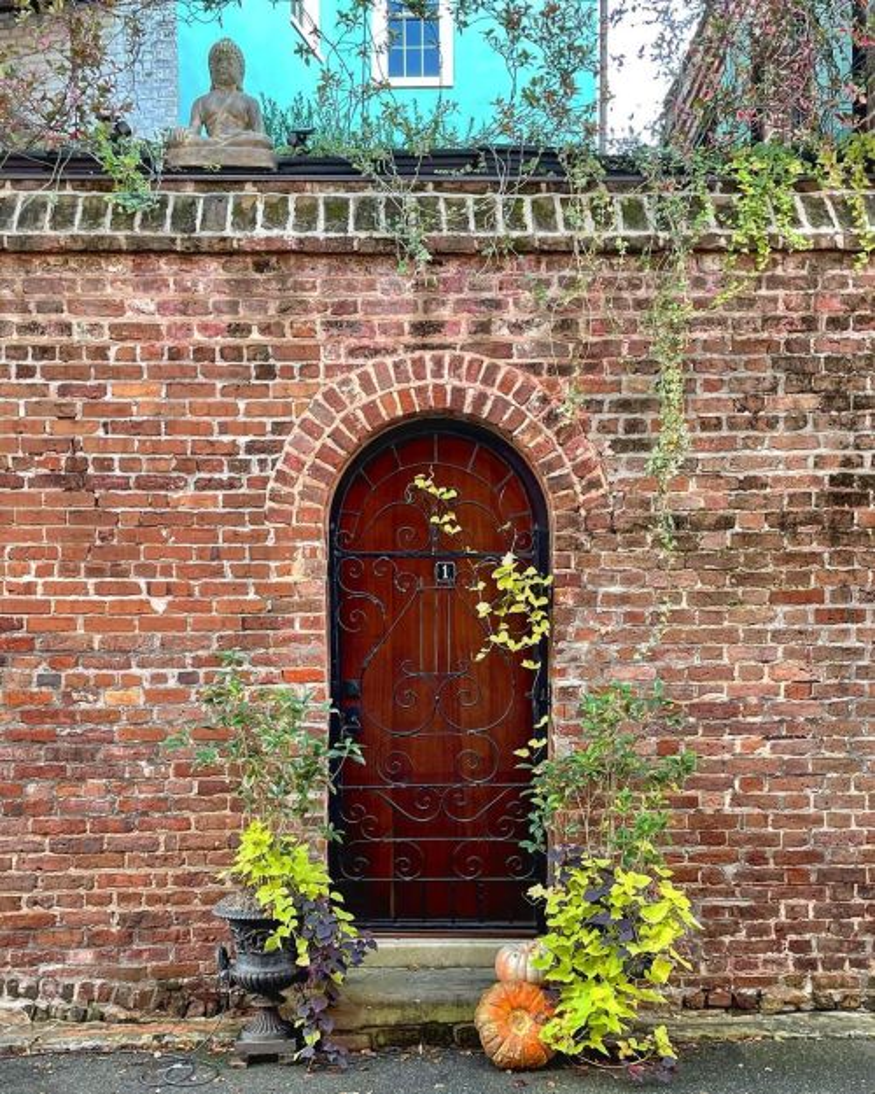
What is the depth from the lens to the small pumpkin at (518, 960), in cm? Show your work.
Edge pixels: (494, 973), (542, 973)
True span parallel to the image plane: about 20.3 cm
Span in pixels = 542 - 494 = 48 px
Focal length: about 1110 px
Depth = focal length * true span / span in pixels = 1110 * 20.3 / 48 = 469.4 cm
